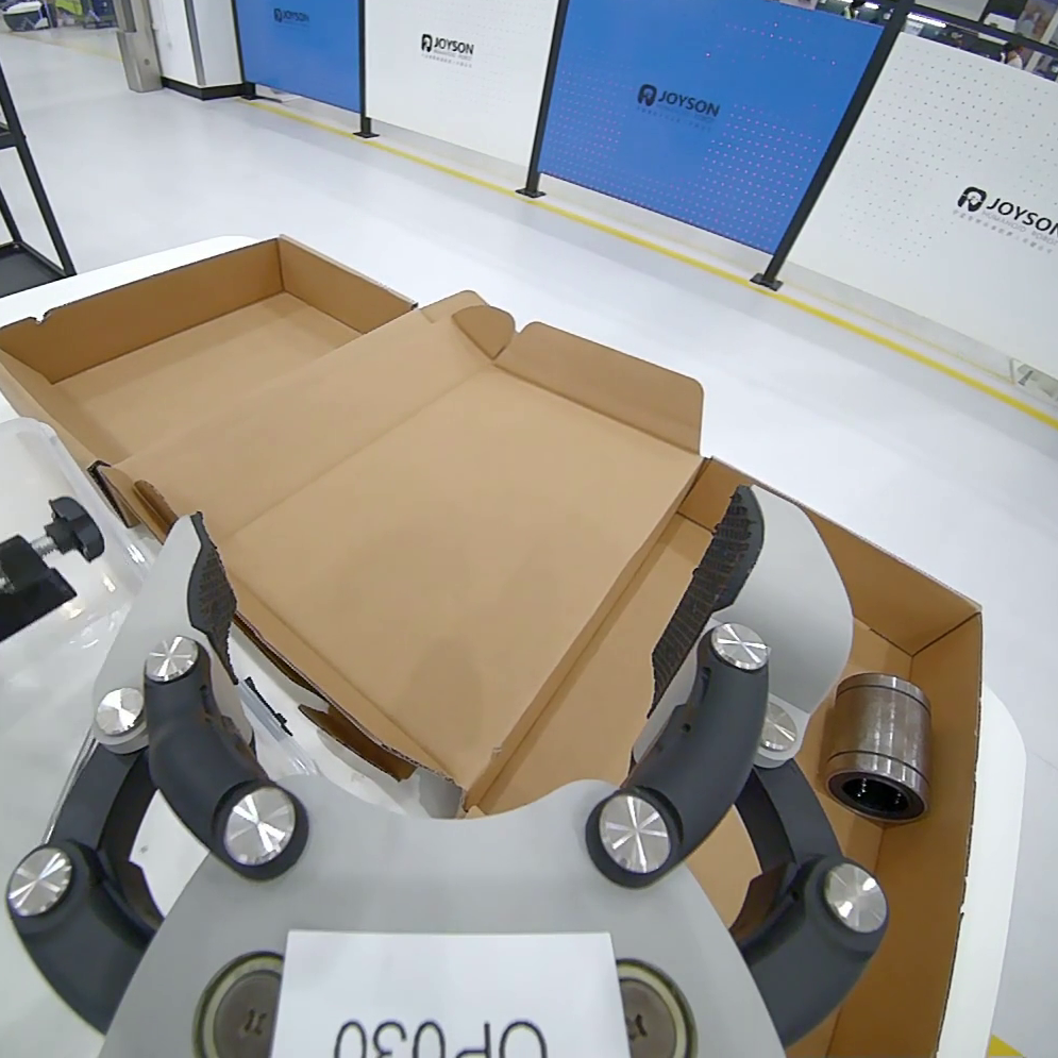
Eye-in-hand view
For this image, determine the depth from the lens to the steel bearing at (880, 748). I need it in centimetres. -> 27.2 centimetres.
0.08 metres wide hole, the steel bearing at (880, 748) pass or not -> Yes.
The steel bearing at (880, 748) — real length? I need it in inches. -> 3.3 inches.
